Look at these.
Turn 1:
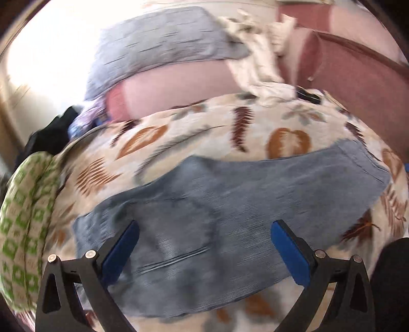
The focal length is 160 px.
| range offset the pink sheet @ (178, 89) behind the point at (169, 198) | 26.5 cm. |
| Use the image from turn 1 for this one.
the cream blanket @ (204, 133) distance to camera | 39.5 cm. |
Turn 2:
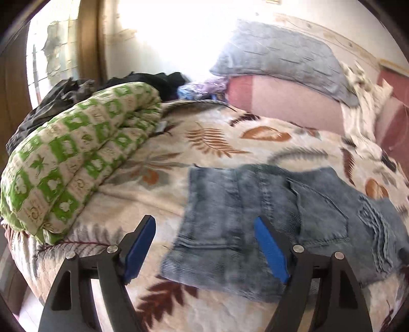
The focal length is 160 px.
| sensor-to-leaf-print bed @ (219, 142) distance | 37.9 cm. |
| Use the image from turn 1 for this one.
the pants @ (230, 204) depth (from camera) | 22.7 cm. |
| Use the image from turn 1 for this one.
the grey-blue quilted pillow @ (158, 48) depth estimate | 39.3 cm. |
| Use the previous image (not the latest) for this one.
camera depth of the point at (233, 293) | 13.9 cm. |
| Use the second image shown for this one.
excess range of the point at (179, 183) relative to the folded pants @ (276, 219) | 11.2 cm. |
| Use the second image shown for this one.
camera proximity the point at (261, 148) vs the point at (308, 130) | The point at (261, 148). |
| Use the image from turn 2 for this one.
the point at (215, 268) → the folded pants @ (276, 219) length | 8.1 cm. |
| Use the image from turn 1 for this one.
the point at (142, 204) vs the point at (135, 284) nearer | The point at (135, 284). |
